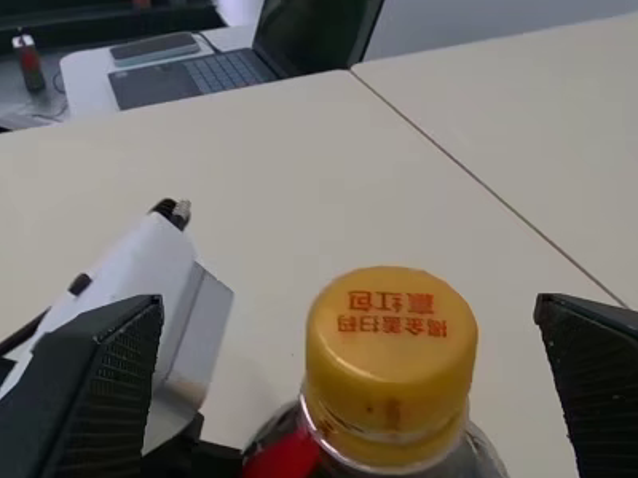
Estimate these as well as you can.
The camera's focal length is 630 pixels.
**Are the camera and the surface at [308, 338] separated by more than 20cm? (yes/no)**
No.

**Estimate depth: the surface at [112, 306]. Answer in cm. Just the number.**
9.1

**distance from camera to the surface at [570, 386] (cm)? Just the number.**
9.5

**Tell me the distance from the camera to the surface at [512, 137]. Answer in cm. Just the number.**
47.9

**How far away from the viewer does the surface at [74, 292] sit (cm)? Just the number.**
14.6

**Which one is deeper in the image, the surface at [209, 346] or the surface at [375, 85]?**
surface at [375, 85]

